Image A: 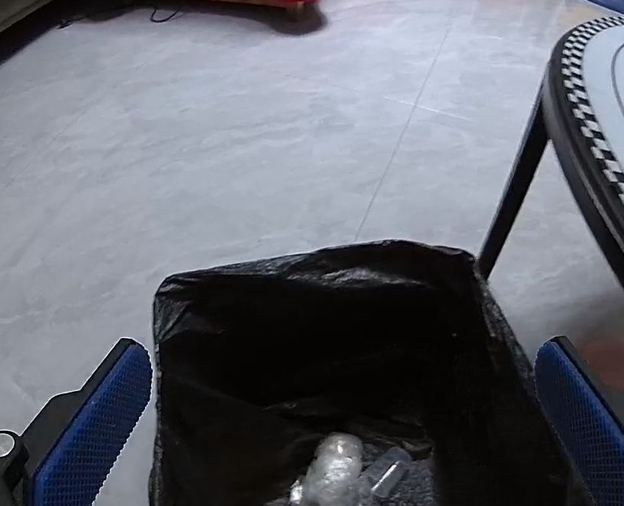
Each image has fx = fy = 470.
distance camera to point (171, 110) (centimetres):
105
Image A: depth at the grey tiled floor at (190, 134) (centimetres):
100
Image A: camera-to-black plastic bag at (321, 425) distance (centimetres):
56
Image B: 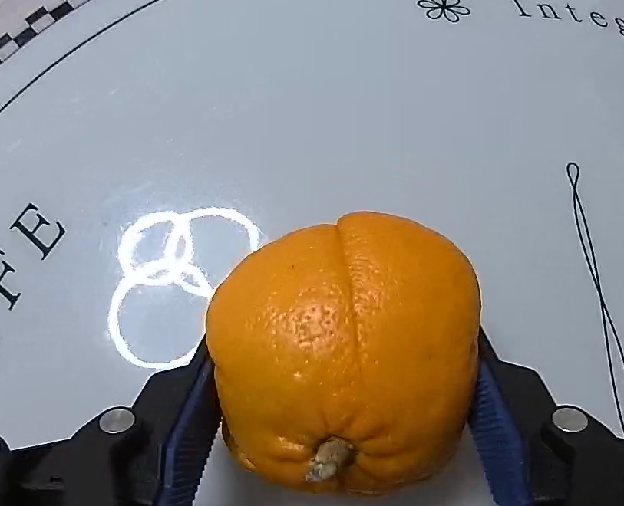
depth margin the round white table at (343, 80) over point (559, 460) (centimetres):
11
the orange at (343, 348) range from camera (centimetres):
8
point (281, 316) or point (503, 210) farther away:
point (503, 210)
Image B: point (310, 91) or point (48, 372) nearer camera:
point (48, 372)
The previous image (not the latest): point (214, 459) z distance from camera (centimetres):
46
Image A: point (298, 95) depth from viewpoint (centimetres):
110
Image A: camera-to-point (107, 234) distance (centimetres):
81
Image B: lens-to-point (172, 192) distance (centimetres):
16
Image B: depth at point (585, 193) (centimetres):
15
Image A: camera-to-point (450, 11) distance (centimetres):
150
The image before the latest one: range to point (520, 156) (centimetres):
50
